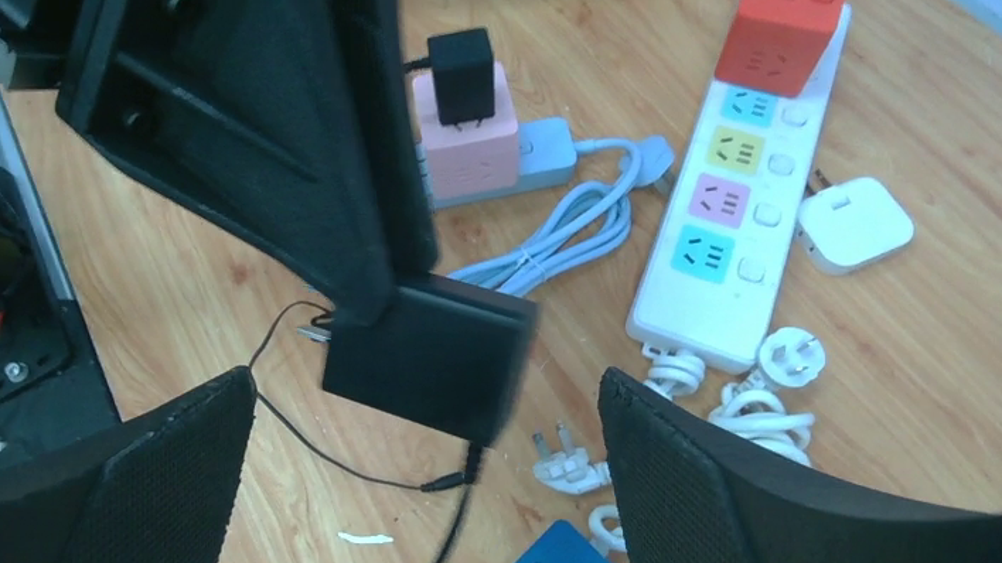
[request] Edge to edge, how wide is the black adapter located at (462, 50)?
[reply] Probably around 3.3 cm.
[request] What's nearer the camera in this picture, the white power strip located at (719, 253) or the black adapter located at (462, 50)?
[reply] The black adapter is closer.
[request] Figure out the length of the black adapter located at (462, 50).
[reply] It's about 5.1 cm long.
